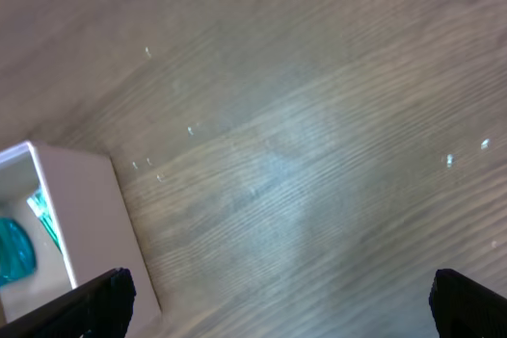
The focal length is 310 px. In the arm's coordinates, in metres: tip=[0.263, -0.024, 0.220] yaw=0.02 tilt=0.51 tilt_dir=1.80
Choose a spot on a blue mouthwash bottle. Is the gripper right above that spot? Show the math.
Blue mouthwash bottle: pixel (3, 250)
Going straight down, the gripper lands at: (303, 220)
Gap right in the picture: about -0.320 m
Gap up in the picture: about -0.036 m
Picture right, in the arm's axes = (cos(yaw), sin(yaw)) = (cos(0.02), sin(0.02)) = (1.000, 0.020)
Picture up, in the arm's axes = (-sin(yaw), cos(yaw)) = (-0.020, 1.000)
Move = gap right * picture right + gap up * picture up = -0.320 * (1.000, 0.020) + (-0.036) * (-0.020, 1.000) = (-0.319, -0.042) m
Goal = tip + move = (0.263, -0.024) + (-0.319, -0.042) = (-0.056, -0.066) m
Distance to move = sqrt((-0.319)^2 + (-0.042)^2) = 0.322 m
Lined up (within 0.02 m)? 0.322 >= 0.02, so no
